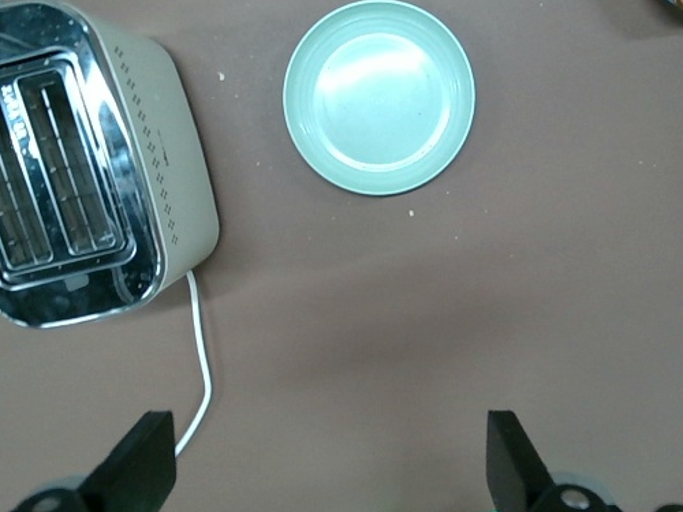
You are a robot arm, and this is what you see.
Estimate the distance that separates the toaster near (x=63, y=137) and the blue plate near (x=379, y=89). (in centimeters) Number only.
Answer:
30.2
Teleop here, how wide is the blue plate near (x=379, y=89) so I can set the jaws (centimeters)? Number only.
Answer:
19.9
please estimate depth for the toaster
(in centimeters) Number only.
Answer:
42.7
